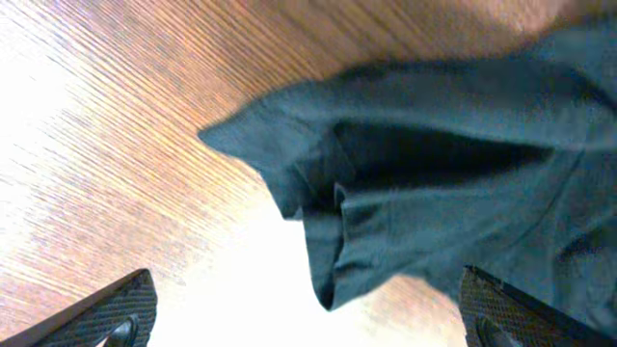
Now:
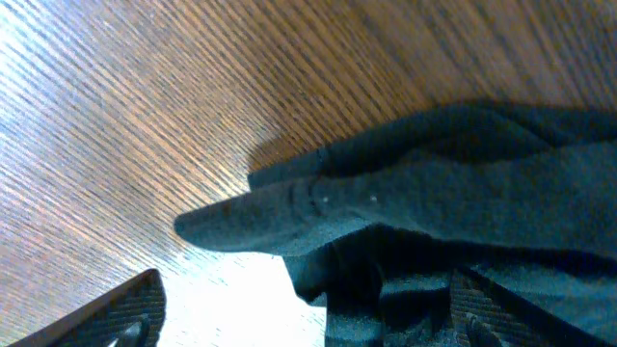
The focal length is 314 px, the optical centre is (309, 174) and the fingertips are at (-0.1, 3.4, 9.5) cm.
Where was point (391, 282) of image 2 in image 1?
[352, 198]
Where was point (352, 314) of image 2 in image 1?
[320, 218]
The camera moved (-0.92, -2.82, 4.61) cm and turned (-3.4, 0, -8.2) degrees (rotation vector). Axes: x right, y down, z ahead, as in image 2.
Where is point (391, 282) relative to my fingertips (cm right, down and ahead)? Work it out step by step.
Same point in image 1: (352, 198)
Lens distortion: small
Without the rotation = (352, 198) rotated by (3.4, 0, 8.2) degrees = (349, 185)
Parallax in y = 185 - 282 = -97 px
Pixels from centre = 185 - 174 = 11 px
Depth = (focal length · move down - pixels from centre · move ahead) / parallax = (314 · (-2.82) - 11 · 4.61) / (-97) = (-885.48 - 50.71) / (-97) = -936.19 / (-97) = 9.7 cm
Right of the camera = (x - centre x) · depth / focal length = (391 - 309) · 9.7 / 314 = 2.5 cm
Down from the camera = (y - centre y) · depth / focal length = (282 - 174) · 9.7 / 314 = 3.3 cm
From the fingertips = (right, down, depth) - fingertips = (2.5, 3.3, 9.7) - (-0.1, 3.4, 9.5) = (2.6, -0.1, 0.2) cm
Would the fingertips close on that exact spot? maybe
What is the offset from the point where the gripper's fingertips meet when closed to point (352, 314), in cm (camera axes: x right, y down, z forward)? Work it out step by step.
Same point in image 1: (320, 218)
Lens distortion: small
Without the rotation = (320, 218) rotated by (3.4, 0, 8.2) degrees = (315, 200)
Parallax in y = 200 - 314 = -114 px
Pixels from centre = 200 - 174 = 26 px
Depth = (focal length · move down - pixels from centre · move ahead) / parallax = (314 · (-2.82) - 26 · 4.61) / (-114) = (-885.48 - 119.86) / (-114) = -1005.34 / (-114) = 8.8 cm
Right of the camera = (x - centre x) · depth / focal length = (352 - 309) · 8.8 / 314 = 1.2 cm
Down from the camera = (y - centre y) · depth / focal length = (314 - 174) · 8.8 / 314 = 3.9 cm
From the fingertips = (right, down, depth) - fingertips = (1.2, 3.9, 8.8) - (-0.1, 3.4, 9.5) = (1.3, 0.5, -0.7) cm
Would the fingertips close on that exact spot? yes
